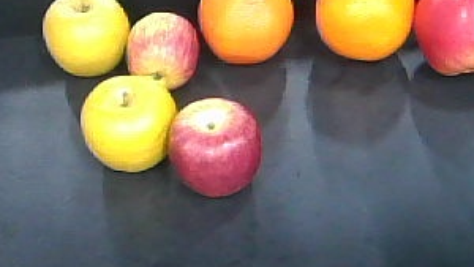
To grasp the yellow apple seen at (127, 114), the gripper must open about 7.2 centimetres.
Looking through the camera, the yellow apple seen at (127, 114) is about 62.9 centimetres away.
